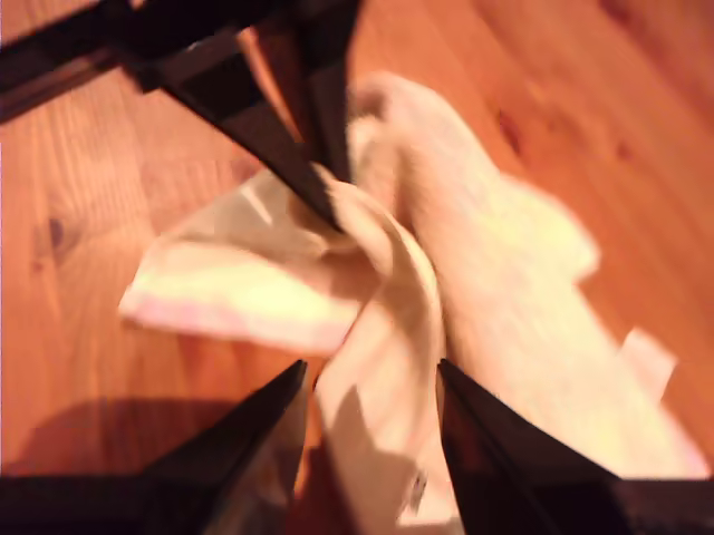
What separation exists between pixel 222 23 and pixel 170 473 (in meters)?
0.12

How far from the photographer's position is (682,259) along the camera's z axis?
0.34 m

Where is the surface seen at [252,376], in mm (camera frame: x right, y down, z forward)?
(-51, 50, 234)

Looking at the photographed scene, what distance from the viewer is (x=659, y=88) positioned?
0.43m

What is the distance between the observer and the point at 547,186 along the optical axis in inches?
13.48

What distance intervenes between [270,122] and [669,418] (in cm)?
25.6

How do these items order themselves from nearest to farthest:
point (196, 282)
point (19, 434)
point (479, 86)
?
point (19, 434)
point (196, 282)
point (479, 86)

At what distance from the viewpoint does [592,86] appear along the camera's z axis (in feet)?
1.36

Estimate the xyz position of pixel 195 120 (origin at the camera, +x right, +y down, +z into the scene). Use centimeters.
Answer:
(-10.0, -8.8, 30.4)

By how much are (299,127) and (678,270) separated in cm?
27.2

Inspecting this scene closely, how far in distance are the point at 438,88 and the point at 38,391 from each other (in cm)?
30.8

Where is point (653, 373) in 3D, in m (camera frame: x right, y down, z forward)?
(0.161, 0.059, 0.284)

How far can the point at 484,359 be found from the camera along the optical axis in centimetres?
19.6

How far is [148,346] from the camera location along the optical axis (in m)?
0.23

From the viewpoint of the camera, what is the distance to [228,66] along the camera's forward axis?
146 mm

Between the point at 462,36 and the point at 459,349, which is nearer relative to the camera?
the point at 459,349

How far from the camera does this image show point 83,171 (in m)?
0.27

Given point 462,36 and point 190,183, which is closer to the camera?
point 190,183

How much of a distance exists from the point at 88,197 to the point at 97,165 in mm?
22

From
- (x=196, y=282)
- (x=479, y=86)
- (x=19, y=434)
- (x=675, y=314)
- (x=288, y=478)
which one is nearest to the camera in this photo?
(x=288, y=478)

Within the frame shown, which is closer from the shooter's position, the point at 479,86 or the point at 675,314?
the point at 675,314

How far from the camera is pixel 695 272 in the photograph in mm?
331

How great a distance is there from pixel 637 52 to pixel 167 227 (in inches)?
16.93
